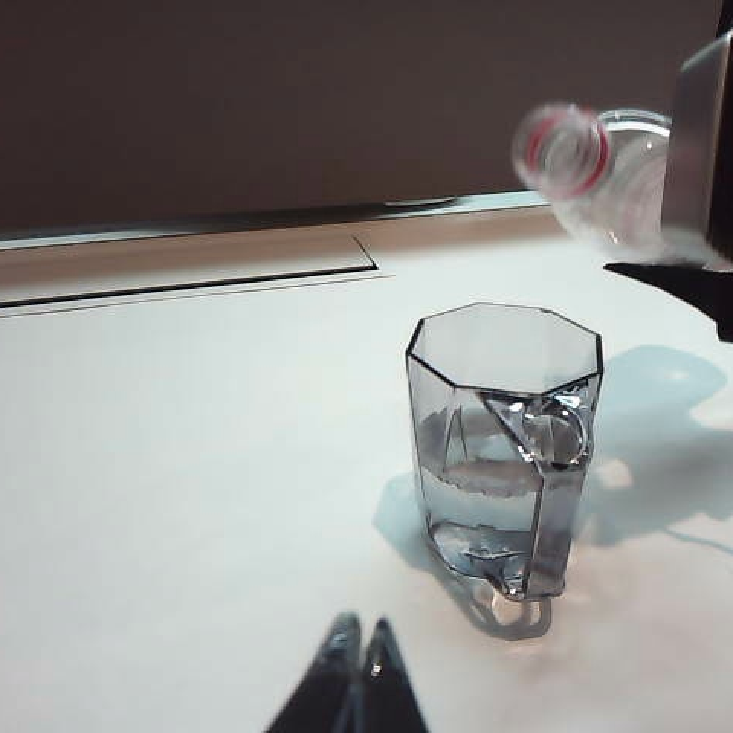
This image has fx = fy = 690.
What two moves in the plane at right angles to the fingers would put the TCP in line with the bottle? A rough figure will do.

0.07 metres right / 0.02 metres up

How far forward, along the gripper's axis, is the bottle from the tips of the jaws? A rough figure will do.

0.21 metres

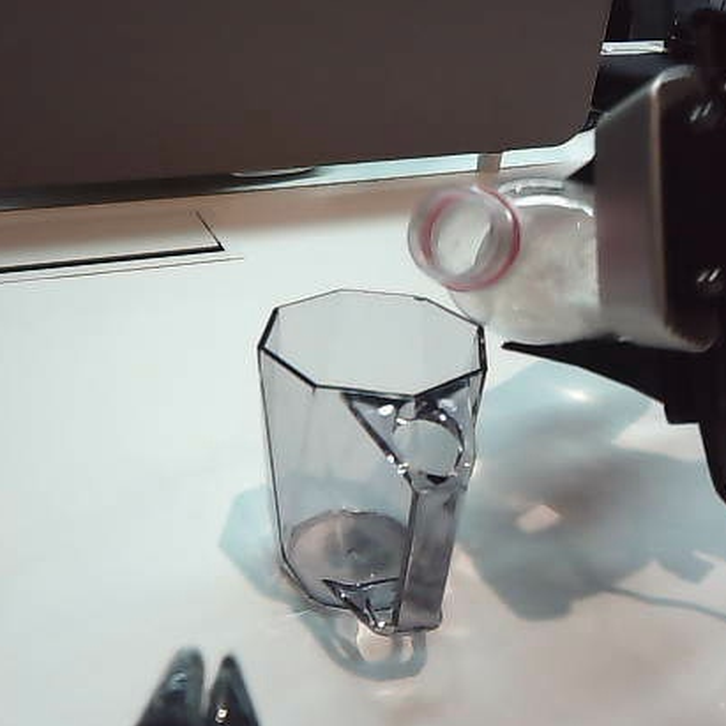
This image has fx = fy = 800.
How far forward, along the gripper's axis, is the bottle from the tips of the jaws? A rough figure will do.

0.19 metres

